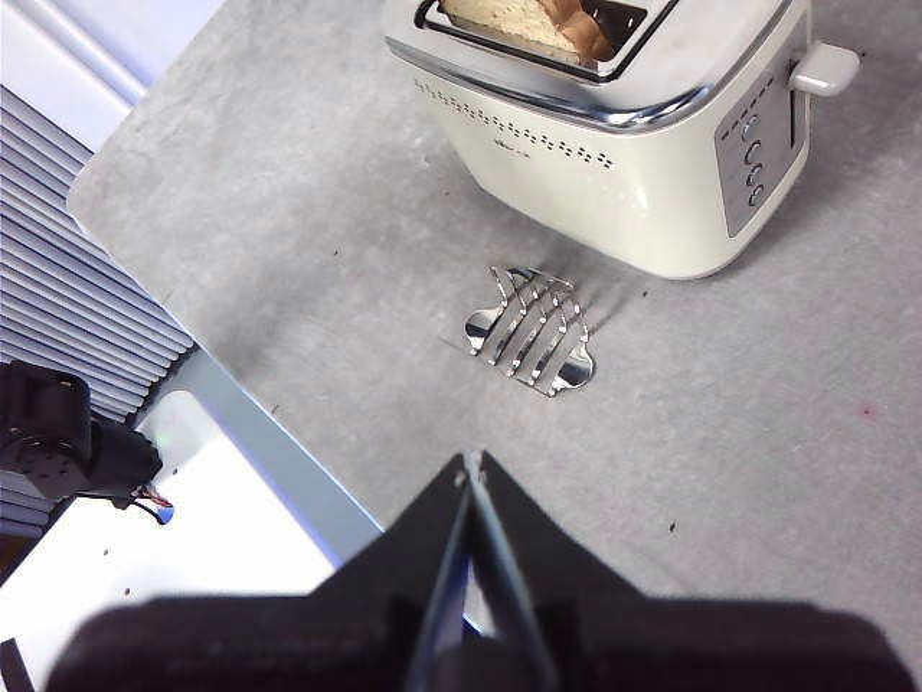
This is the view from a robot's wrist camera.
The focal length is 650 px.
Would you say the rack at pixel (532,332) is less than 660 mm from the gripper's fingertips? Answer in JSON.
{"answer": true}

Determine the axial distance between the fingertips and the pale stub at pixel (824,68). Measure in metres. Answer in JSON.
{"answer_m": 0.254}

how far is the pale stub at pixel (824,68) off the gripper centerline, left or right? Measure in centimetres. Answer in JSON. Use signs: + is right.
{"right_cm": 17.8}

